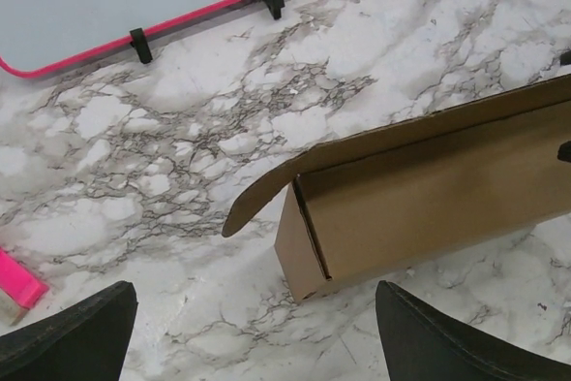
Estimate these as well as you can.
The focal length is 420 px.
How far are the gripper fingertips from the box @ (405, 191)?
The box is 12.0 centimetres away.
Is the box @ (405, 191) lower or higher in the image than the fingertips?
In the image, the box @ (405, 191) appears higher than the fingertips.
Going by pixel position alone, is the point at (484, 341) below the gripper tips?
Yes.
